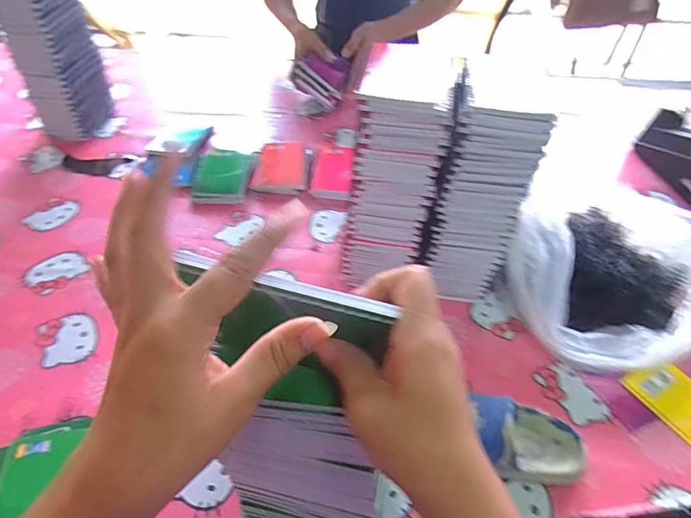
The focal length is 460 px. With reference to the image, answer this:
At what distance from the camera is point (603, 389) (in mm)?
568

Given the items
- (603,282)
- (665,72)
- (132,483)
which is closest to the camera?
(132,483)

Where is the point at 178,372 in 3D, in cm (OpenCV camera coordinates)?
(-6.8, 4.6, 18.5)

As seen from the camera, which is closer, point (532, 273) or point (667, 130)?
point (532, 273)

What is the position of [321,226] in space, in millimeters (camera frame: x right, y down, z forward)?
(-39, -53, 748)

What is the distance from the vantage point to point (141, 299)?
199mm

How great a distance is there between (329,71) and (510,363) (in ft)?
2.22

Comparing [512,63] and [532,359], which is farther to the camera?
[512,63]

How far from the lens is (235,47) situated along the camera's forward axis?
5.448ft

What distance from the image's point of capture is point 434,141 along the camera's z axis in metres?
0.49

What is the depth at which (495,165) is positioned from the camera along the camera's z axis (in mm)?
503

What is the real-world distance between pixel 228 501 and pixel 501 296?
1.421ft

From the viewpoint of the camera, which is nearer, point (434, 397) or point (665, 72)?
point (434, 397)

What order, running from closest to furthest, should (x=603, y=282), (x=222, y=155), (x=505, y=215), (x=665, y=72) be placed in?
(x=505, y=215) → (x=603, y=282) → (x=222, y=155) → (x=665, y=72)

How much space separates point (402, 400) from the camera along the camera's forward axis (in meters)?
0.22

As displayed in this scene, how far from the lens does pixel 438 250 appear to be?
600mm

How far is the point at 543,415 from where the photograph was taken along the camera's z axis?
1.727ft

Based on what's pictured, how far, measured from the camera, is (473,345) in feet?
2.00

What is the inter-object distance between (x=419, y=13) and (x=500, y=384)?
2.918 feet

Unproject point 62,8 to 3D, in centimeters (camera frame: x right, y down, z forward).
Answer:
(-48.4, -42.8, 76.8)

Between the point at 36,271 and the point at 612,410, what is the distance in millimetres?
789

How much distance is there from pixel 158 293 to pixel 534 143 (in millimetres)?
413

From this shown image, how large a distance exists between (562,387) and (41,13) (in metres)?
0.96
